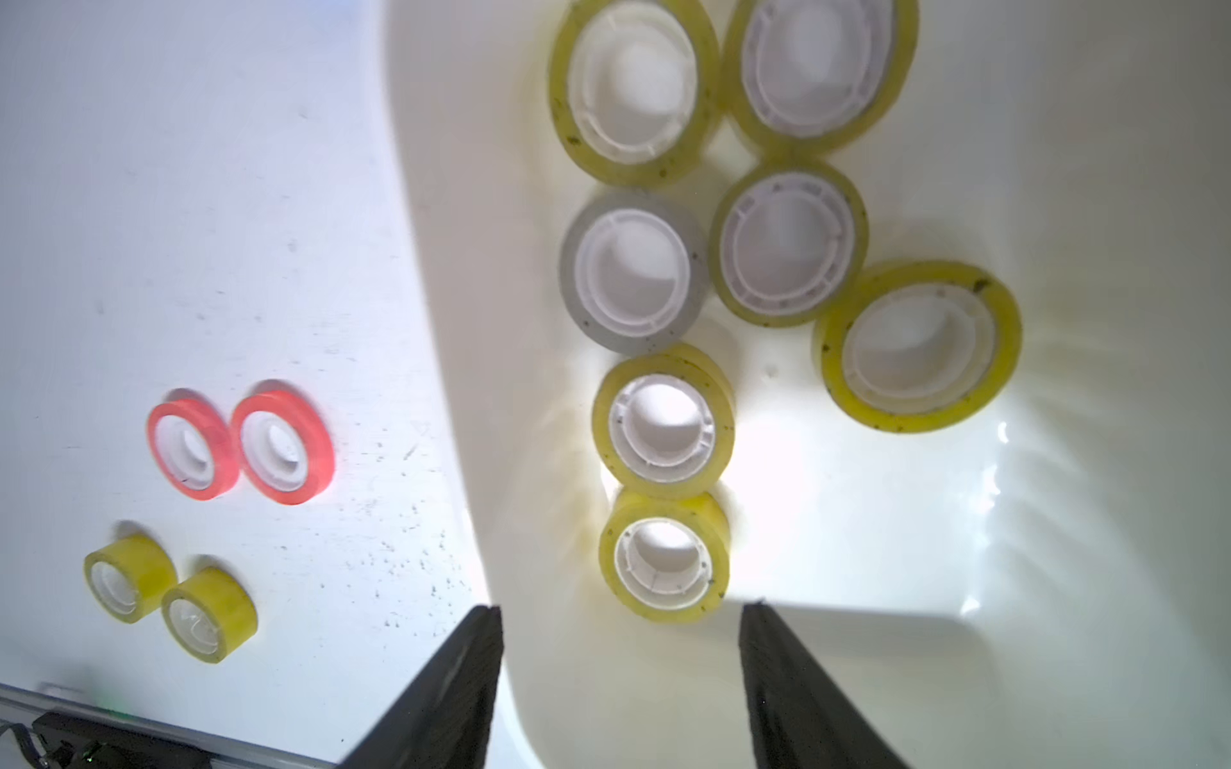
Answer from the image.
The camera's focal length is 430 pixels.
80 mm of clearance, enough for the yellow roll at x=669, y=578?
Yes
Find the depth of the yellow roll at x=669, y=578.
168 mm
